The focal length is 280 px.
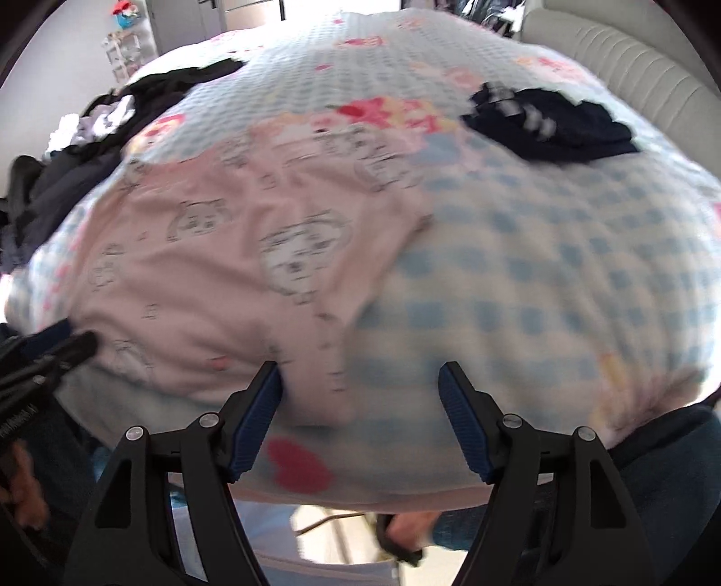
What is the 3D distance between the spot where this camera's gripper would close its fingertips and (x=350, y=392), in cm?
1.4

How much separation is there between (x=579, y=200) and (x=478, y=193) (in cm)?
10.8

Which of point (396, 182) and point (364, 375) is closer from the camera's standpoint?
point (364, 375)

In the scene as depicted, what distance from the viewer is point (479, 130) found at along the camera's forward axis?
0.691 ft

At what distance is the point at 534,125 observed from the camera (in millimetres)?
180

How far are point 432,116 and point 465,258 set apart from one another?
0.626 feet

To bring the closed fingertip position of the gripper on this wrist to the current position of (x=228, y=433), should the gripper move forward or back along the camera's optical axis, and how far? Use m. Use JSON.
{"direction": "back", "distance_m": 0.063}

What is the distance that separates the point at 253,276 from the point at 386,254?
6.7 cm

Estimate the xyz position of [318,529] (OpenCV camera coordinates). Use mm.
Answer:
(-53, 304, 260)

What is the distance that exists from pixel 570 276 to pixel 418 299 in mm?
94

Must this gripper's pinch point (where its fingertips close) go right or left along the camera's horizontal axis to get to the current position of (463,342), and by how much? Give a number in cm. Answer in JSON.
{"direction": "right", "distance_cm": 4.7}

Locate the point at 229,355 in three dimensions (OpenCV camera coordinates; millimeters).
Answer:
(-59, 28, 115)

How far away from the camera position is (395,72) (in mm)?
351

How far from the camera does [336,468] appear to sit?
110 mm

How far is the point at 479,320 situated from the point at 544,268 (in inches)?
2.07

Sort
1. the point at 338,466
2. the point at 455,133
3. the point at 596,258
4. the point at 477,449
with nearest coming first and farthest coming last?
the point at 477,449 < the point at 338,466 < the point at 596,258 < the point at 455,133

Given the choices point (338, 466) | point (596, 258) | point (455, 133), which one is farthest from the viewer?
point (455, 133)

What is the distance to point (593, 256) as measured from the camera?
0.430 feet

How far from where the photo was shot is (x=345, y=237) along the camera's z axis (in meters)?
0.135

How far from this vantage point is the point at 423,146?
20.0 cm

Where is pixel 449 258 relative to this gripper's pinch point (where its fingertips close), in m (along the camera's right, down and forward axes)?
(0.045, -0.055, 0.008)

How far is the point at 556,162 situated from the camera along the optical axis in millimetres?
196

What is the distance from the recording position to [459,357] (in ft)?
0.391

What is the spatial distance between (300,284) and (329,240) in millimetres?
29

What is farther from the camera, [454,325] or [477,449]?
[454,325]

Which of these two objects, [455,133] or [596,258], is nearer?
[596,258]

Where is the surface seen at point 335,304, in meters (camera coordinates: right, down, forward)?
(-0.010, 0.004, 0.121)
